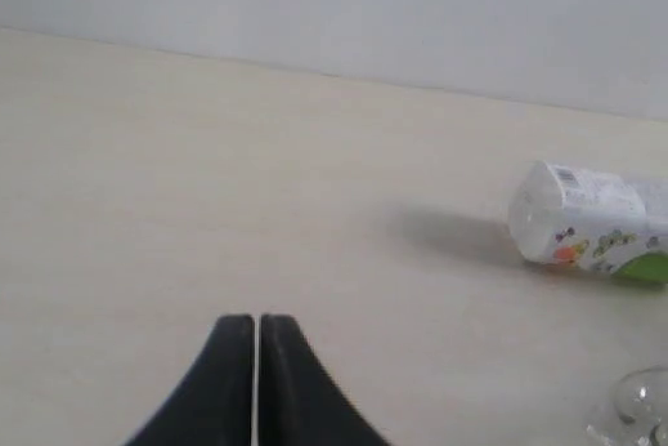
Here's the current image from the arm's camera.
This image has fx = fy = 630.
Is the small bottle seen at <593, 221> left or right of the robot hand?
Answer:
Right
Distance from the jaw tips to the small bottle seen at <593, 221> along the approach axis?
Answer:
296 mm
